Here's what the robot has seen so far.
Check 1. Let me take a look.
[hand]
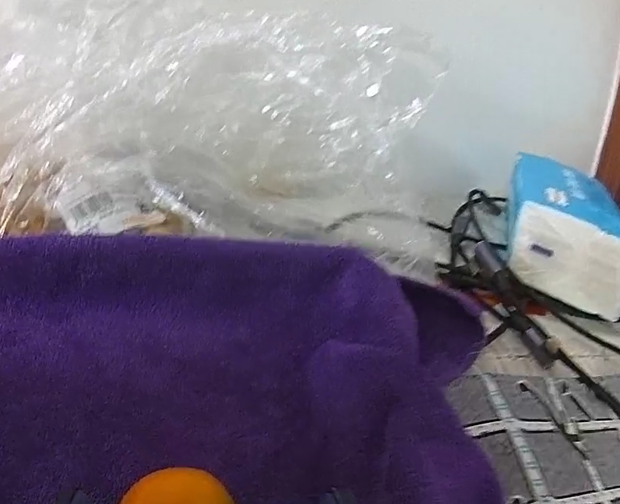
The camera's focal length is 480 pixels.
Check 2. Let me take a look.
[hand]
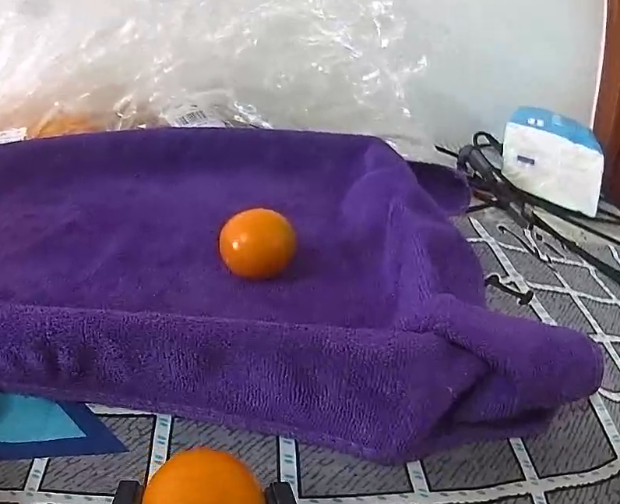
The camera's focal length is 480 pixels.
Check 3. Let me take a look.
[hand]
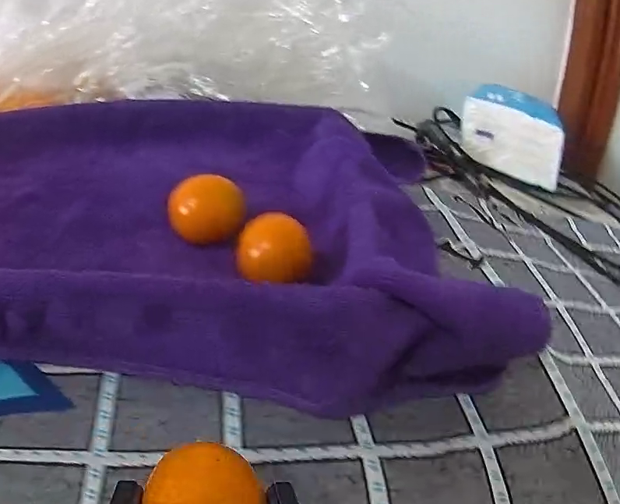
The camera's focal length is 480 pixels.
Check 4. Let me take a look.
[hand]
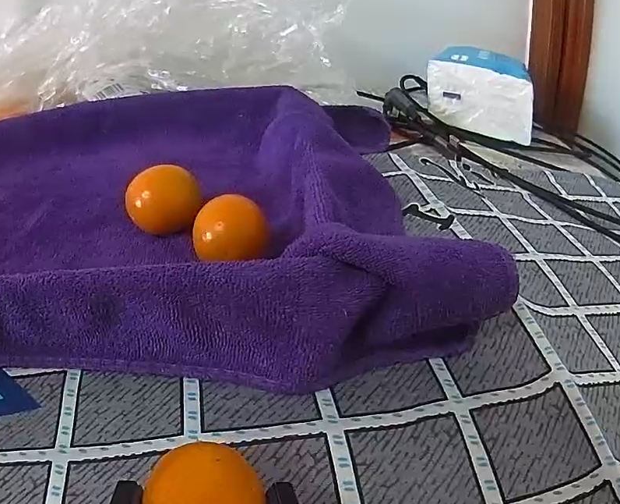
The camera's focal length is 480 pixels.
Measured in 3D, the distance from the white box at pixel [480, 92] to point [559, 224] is 14.5 centimeters.
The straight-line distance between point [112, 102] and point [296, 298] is 23.5 centimeters.
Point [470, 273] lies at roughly 14.2 centimeters from the camera.
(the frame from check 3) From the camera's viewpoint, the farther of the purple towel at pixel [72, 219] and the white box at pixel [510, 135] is the white box.
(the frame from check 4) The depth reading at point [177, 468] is 9.6 centimeters.
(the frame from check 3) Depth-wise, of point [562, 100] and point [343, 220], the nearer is point [343, 220].
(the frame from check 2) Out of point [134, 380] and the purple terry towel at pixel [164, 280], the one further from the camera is the purple terry towel at pixel [164, 280].
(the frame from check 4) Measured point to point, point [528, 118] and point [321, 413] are 32.0 centimeters apart.
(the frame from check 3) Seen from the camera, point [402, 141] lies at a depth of 31.5 centimeters.
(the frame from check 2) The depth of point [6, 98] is 37.0 centimeters.
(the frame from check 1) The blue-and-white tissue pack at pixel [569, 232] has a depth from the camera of 27.1 centimeters.
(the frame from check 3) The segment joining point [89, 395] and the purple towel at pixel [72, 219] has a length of 12.0 centimeters.
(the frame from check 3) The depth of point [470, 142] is 38.6 centimeters.
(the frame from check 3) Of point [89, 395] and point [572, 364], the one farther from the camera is point [572, 364].
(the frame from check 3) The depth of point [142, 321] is 14.6 centimeters.
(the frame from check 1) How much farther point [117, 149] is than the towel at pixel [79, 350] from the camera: 7.5 centimeters.
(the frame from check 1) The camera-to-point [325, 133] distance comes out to 29.5 centimeters.
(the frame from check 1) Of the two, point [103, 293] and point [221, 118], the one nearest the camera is point [103, 293].
